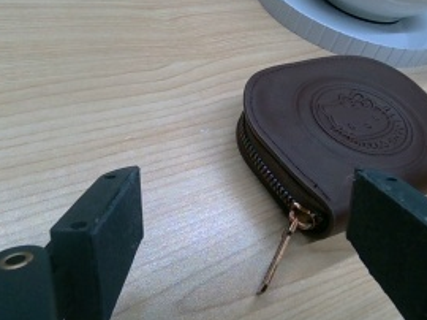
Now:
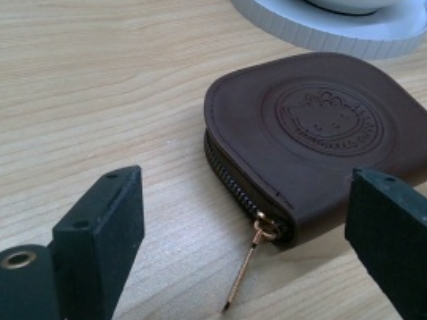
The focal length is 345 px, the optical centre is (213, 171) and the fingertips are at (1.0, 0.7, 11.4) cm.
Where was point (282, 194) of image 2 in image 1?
[319, 186]
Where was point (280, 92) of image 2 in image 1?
[315, 90]
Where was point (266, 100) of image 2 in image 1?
[301, 97]
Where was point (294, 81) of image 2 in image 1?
[328, 81]
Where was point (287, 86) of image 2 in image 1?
[320, 85]
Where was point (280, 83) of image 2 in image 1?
[314, 81]
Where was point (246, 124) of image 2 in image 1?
[283, 118]
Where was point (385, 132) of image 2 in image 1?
[414, 135]
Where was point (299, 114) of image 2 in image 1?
[333, 112]
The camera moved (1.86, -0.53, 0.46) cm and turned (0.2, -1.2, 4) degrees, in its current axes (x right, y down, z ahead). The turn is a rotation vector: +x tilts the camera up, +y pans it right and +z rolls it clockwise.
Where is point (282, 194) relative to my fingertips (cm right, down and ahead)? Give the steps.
Same point in image 1: (319, 186)
Lens distortion: small
With the camera's turn undone = (319, 186) rotated by (-0.2, 1.2, -4) degrees = (328, 180)
Shift in x = 328 − 282 = 46 px
Pixels from centre = 328 − 213 = 115 px
Depth = (focal length × move right − pixels from centre × move ahead) ÷ shift = (345 × 1.86 − 115 × 0.46) ÷ 46 = (641.7 − 52.9) ÷ 46 = 588.8 ÷ 46 = 12.8 cm
Right of the camera = (x − centre x) × depth ÷ focal length = (282 − 213) × 12.8 ÷ 345 = 2.6 cm
Down from the camera = (y − centre y) × depth ÷ focal length = (194 − 171) × 12.8 ÷ 345 = 0.9 cm
Offset = (right, down, depth) − fingertips = (2.6, 0.9, 12.8) − (1.0, 0.7, 11.4) = (1.6, 0.2, 1.4) cm
Between the fingers? maybe
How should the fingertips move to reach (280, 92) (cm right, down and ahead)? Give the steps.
Same point in image 1: (315, 90)
Lens distortion: small
With the camera's turn undone = (315, 90) rotated by (-0.2, 1.2, -4) degrees = (317, 84)
Shift in x = 317 − 280 = 37 px
Pixels from centre = 317 − 213 = 104 px
Depth = (focal length × move right − pixels from centre × move ahead) ÷ shift = (345 × 1.86 − 104 × 0.46) ÷ 37 = (641.7 − 47.84) ÷ 37 = 593.86 ÷ 37 = 16.1 cm
Right of the camera = (x − centre x) × depth ÷ focal length = (280 − 213) × 16.1 ÷ 345 = 3.1 cm
Down from the camera = (y − centre y) × depth ÷ focal length = (92 − 171) × 16.1 ÷ 345 = -3.7 cm
Offset = (right, down, depth) − fingertips = (3.1, -3.7, 16.1) − (1.0, 0.7, 11.4) = (2.1, -4.4, 4.7) cm
Between the fingers? no
